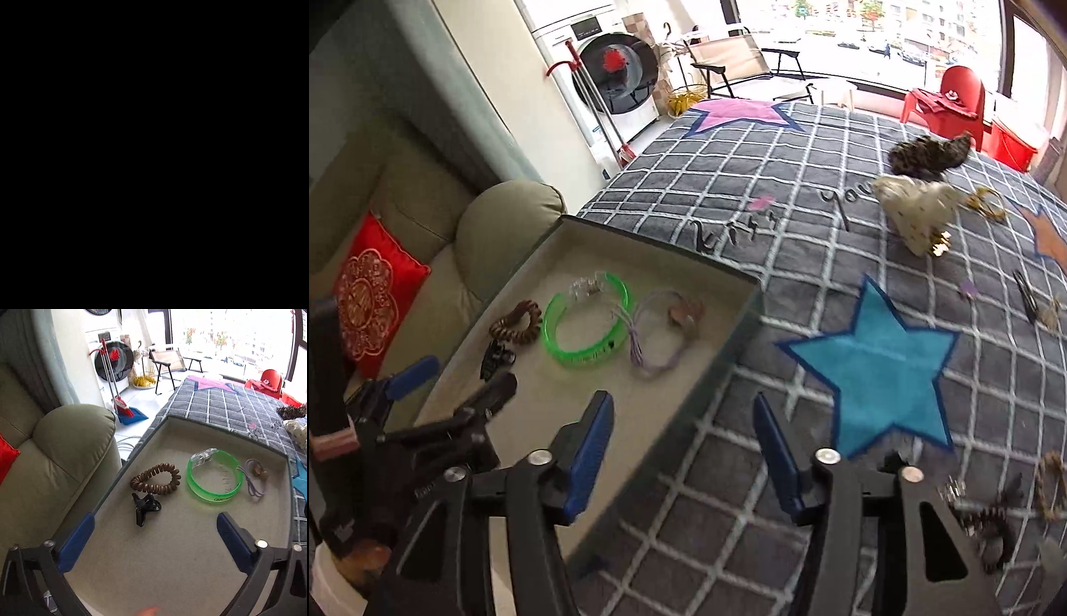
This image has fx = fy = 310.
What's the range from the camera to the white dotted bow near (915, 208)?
Roughly 0.17 m
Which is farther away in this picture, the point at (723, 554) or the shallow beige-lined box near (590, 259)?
The shallow beige-lined box near (590, 259)
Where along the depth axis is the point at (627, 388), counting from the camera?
Roughly 0.19 m
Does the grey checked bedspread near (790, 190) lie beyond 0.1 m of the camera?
Yes
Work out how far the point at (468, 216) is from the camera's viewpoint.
Roughly 0.61 m
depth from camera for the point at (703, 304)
Roughly 0.21 m
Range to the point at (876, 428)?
Roughly 0.14 m
